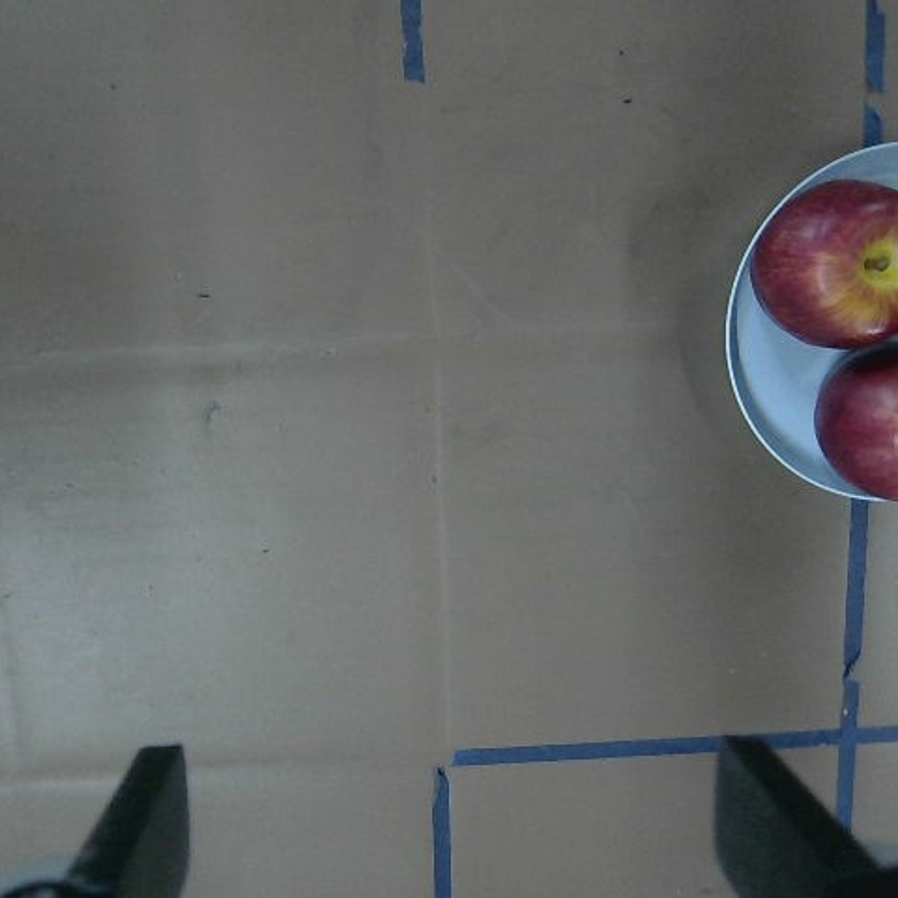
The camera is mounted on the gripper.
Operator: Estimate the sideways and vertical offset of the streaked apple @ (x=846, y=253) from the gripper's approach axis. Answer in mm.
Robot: It's 194 millimetres right and 122 millimetres up.
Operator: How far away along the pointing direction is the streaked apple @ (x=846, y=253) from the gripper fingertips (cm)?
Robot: Approx. 24.4 centimetres.
